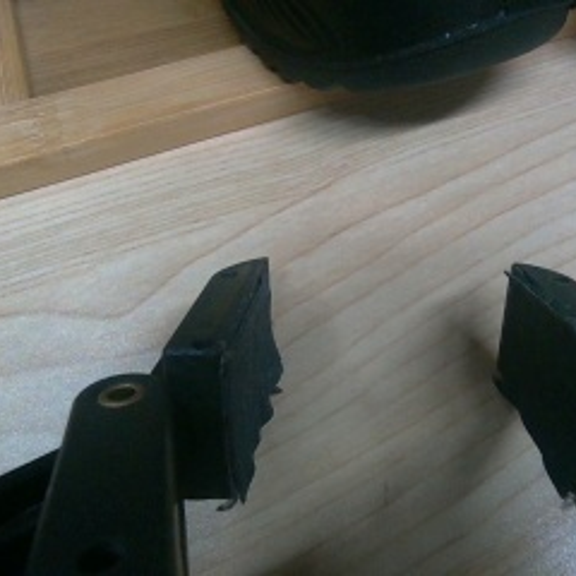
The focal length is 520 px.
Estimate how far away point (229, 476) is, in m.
0.070
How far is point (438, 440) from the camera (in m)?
0.100
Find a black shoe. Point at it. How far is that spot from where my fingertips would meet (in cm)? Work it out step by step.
Where the fingertips would meet: at (385, 323), depth: about 11.4 cm
Black shoe: at (356, 44), depth: about 11.6 cm
Forward = object depth - fingertip depth = 11.6 - 11.4 = 0.2 cm
Right of the fingertips: about -0.6 cm
Down from the fingertips: about -6.2 cm
Total distance = sqrt(forward^2 + right^2 + down^2) = sqrt(0.2^2 + (-0.6)^2 + (-6.2)^2) = 6.2 cm
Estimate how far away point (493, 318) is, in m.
0.113
